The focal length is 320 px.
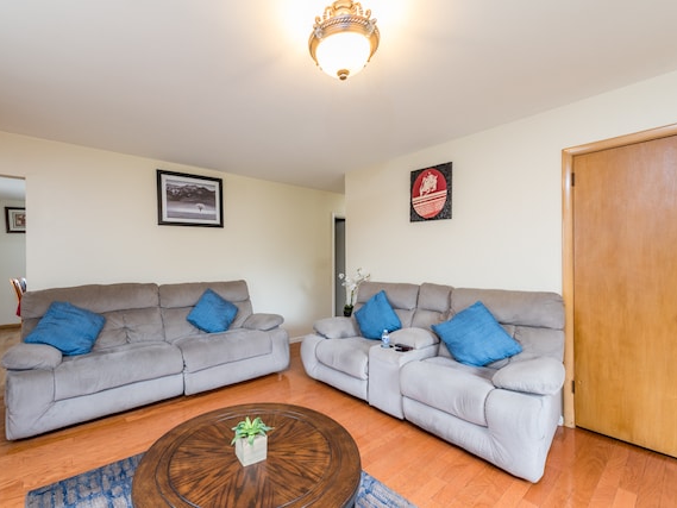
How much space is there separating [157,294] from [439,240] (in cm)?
297

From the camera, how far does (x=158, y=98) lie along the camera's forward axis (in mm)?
2240

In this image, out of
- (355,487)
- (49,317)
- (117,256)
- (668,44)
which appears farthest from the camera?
(117,256)

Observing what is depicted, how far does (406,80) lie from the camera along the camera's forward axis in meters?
2.07

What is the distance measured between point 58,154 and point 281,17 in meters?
2.90

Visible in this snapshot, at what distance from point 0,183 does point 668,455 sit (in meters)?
7.48

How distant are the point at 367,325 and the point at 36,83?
309cm

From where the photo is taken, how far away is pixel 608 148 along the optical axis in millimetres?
2298

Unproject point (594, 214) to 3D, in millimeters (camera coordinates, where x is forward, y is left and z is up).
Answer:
(2367, -1836, 282)

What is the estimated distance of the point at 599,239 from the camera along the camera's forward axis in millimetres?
2344

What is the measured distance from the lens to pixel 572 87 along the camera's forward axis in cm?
220

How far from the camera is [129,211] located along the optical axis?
3490mm

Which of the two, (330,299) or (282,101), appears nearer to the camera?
(282,101)

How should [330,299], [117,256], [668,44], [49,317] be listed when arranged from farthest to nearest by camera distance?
1. [330,299]
2. [117,256]
3. [49,317]
4. [668,44]

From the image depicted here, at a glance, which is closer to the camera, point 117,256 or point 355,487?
point 355,487

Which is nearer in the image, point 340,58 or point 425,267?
point 340,58

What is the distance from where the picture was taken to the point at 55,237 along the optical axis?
10.1 feet

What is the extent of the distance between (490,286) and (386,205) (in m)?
1.49

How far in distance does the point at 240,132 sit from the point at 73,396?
2.46 meters

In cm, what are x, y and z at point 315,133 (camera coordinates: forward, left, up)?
(296, 21, 110)

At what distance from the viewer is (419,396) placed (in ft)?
7.53

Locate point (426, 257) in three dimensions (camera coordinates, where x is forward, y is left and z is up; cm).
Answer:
(340, -92, -4)

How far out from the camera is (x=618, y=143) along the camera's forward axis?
88.1 inches
